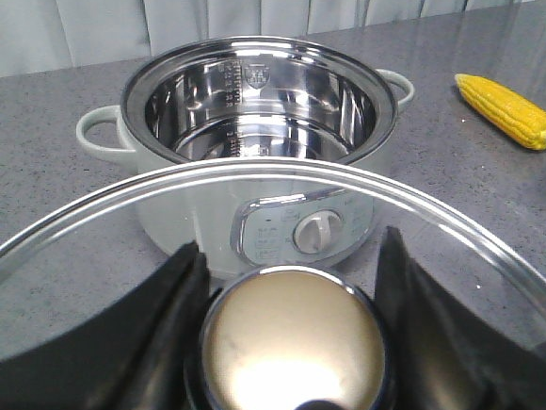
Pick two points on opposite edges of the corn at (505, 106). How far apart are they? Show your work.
True span ≈ 4.8 cm
Edges: (494, 123), (515, 92)
Span in pixels = √((515 - 494)² + (123 - 92)²) = 37 px
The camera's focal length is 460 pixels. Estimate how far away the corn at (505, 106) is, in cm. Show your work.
Distance from the camera = focal length · true span / span in pixels = 460 · 4.8 / 37 = 59.7 cm
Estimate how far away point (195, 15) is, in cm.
73.5
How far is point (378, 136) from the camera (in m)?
0.36
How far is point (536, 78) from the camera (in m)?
0.76
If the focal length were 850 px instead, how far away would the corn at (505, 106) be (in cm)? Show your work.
Distance from the camera = focal length · true span / span in pixels = 850 · 4.8 / 37 = 110.3 cm
